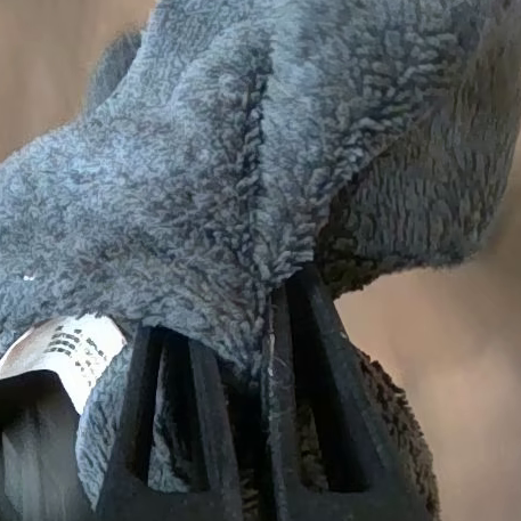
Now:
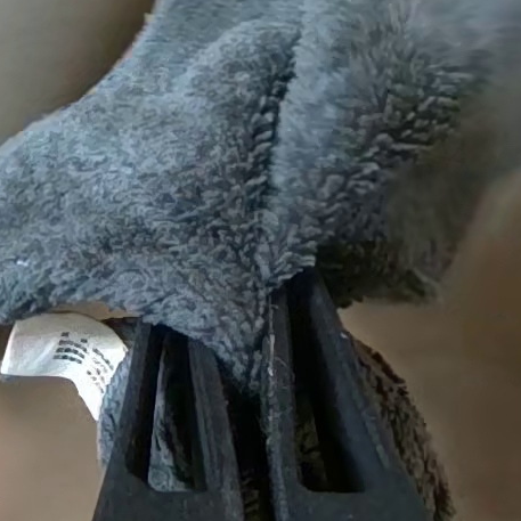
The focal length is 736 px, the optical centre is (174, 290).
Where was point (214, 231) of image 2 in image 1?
moved
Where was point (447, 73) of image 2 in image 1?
moved
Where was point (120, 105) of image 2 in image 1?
moved
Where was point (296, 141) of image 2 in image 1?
moved
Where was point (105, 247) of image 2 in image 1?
moved
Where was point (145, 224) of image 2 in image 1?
moved
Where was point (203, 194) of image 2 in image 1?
moved
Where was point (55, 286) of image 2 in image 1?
moved
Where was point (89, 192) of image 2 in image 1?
moved
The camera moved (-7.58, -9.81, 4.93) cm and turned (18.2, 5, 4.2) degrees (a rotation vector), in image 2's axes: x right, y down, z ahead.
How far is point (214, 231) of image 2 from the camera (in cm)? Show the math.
Match in image 1: it moved, so can't triangulate
Depth ≈ 10.3 cm
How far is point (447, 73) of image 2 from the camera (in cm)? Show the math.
Match in image 1: it moved, so can't triangulate
Depth ≈ 11.0 cm
